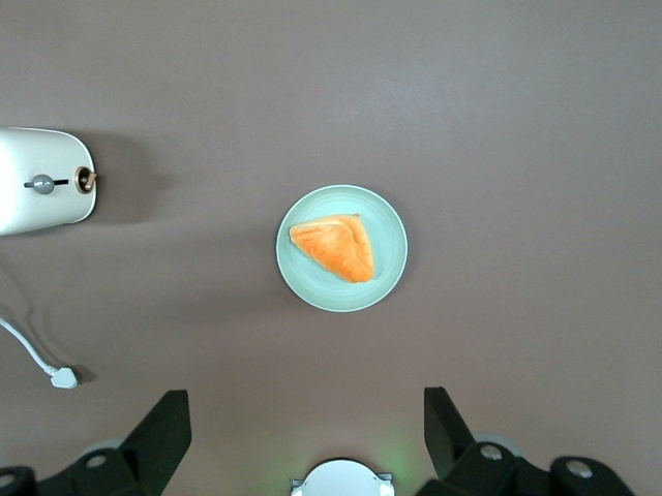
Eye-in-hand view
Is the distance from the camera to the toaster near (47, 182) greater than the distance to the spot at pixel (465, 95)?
nope
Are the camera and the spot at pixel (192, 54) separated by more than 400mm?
yep
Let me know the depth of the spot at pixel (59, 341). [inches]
26.6in or so.
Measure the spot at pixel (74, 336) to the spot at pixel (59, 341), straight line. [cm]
About 3.0cm apart.
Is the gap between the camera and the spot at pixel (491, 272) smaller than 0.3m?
nope
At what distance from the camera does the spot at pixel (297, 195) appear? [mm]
Somewhere near 611mm.
